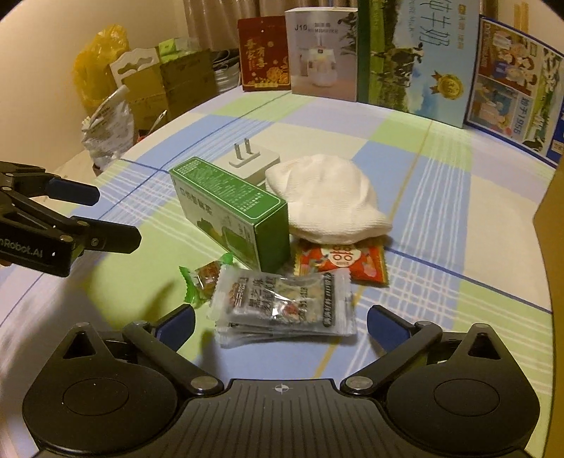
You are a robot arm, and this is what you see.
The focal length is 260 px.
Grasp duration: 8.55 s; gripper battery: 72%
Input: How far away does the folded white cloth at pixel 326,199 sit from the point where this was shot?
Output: About 18.8 centimetres.
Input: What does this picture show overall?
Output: Black gripper parts reach toward a small pile of packets, a box, a cloth and other items on a pastel striped surface, with more boxes behind.
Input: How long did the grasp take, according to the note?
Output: 8.55 s
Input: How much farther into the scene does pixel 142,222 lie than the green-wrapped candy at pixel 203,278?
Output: by 7.0 centimetres
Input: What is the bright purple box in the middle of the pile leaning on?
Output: The box in the pile is green, not purple.
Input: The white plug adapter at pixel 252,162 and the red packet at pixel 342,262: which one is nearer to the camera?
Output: Looks like the red packet.
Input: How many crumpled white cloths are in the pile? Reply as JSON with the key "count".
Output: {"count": 1}
